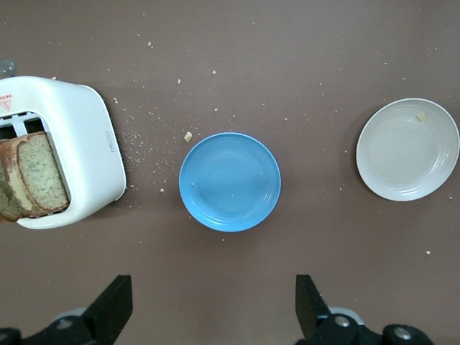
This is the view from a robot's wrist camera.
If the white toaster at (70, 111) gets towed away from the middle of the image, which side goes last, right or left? right
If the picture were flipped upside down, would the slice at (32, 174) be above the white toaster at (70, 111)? yes
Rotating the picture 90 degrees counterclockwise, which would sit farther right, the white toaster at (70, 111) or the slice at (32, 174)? the slice
